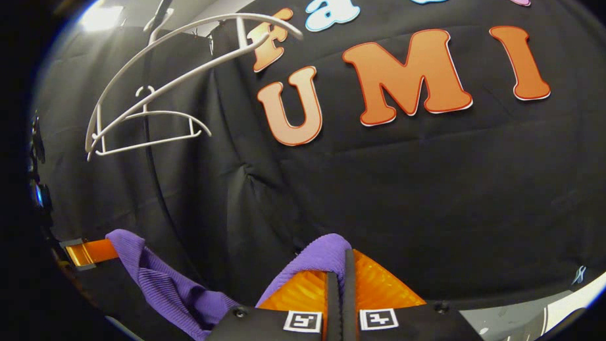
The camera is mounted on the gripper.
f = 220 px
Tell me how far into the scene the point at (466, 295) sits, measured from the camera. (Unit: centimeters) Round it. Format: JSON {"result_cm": 62}
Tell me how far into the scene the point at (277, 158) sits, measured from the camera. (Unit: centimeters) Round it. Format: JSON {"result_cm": 94}
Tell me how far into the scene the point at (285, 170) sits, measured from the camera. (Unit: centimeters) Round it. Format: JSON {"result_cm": 93}
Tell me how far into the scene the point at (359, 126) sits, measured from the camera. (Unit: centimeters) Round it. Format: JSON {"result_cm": 68}
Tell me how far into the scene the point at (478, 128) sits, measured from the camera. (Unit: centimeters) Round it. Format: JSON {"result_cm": 46}
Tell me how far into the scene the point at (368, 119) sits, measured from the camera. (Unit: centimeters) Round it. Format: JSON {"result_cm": 65}
